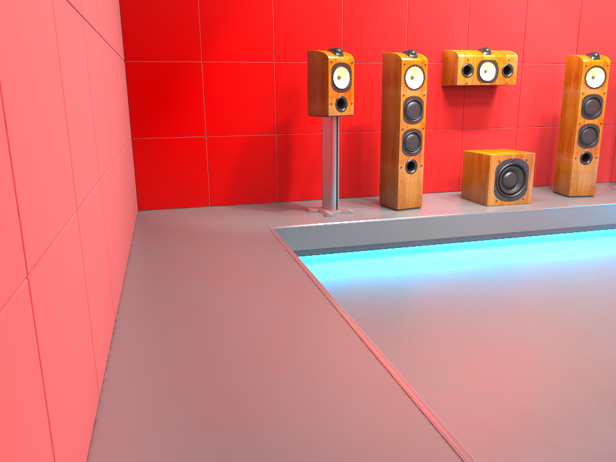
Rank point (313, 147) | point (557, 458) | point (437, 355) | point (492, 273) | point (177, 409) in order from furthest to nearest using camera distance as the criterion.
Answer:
point (313, 147) → point (492, 273) → point (437, 355) → point (557, 458) → point (177, 409)

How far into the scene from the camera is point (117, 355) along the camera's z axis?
64.0 inches

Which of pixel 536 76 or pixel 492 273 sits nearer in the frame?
pixel 492 273

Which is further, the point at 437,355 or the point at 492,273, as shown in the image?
the point at 492,273

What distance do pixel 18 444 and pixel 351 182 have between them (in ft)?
11.6

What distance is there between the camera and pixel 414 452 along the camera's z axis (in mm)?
1166

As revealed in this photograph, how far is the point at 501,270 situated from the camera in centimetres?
316

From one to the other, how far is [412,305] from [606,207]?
6.72 feet

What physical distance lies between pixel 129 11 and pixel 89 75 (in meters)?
2.02

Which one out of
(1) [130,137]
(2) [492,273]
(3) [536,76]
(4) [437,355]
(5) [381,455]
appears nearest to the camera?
(5) [381,455]

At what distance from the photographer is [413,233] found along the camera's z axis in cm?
344

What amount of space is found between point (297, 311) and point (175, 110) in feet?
7.23

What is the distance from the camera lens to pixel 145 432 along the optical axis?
1247 mm

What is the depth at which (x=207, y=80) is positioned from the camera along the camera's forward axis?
3.65 m

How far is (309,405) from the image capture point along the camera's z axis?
1347 millimetres

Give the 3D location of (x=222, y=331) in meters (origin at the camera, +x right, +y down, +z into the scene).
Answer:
(-0.28, 0.34, 1.78)

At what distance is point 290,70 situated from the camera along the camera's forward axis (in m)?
3.77

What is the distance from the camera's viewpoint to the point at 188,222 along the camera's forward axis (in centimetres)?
337

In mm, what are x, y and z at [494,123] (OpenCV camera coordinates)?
(1503, -864, 4292)

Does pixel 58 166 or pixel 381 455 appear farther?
pixel 381 455

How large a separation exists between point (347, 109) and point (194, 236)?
4.15ft

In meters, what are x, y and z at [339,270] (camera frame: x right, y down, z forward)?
(0.19, 0.24, 3.19)

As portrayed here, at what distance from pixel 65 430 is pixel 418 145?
302 centimetres
